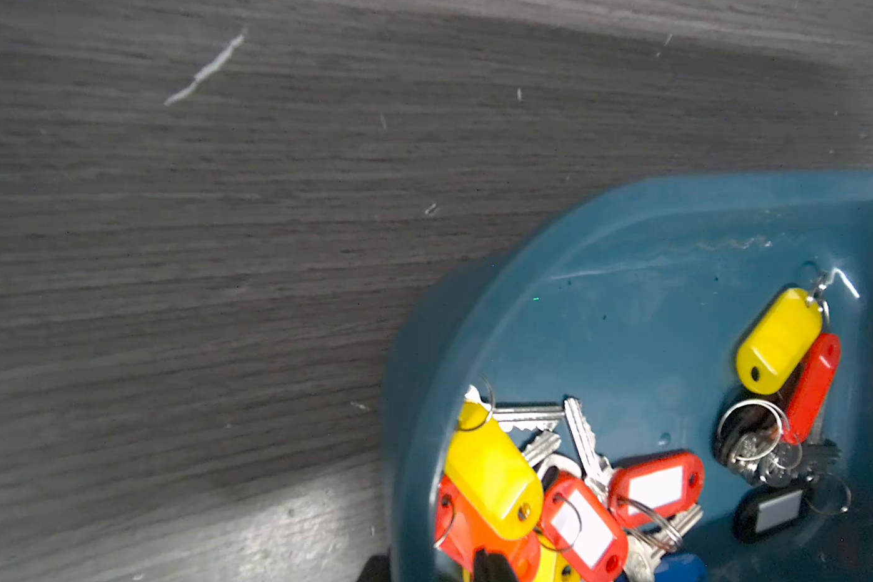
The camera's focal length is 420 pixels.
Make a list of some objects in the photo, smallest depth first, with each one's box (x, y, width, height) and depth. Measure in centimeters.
yellow key tag: [445, 401, 99, 139]; 11.2 cm
silver metal key: [522, 431, 40, 38]; 13.0 cm
silver metal key: [493, 404, 71, 28]; 13.1 cm
silver metal key: [563, 397, 46, 89]; 13.8 cm
red key tag: [609, 451, 96, 77]; 14.8 cm
yellow key tag: [736, 288, 87, 106]; 15.4 cm
red key tag: [781, 333, 60, 112]; 16.5 cm
black key tag: [733, 481, 76, 62]; 16.9 cm

